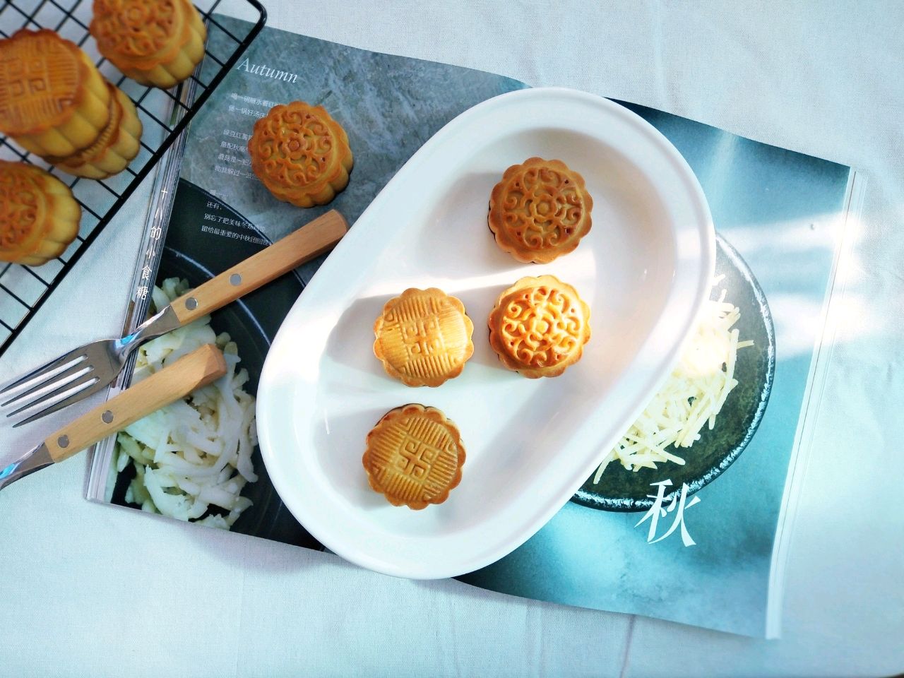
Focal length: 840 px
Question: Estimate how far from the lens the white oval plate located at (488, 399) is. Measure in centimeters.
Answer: It's about 46.6 cm away.

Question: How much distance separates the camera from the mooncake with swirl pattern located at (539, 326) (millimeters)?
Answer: 432 mm, roughly.

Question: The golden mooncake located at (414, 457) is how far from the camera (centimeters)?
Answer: 43.5 cm.

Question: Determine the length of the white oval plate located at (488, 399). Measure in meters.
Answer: I make the white oval plate located at (488, 399) about 0.284 m.

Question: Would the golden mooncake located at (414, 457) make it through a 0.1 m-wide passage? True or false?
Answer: true

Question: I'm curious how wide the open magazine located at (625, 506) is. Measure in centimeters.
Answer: About 39.9 cm.

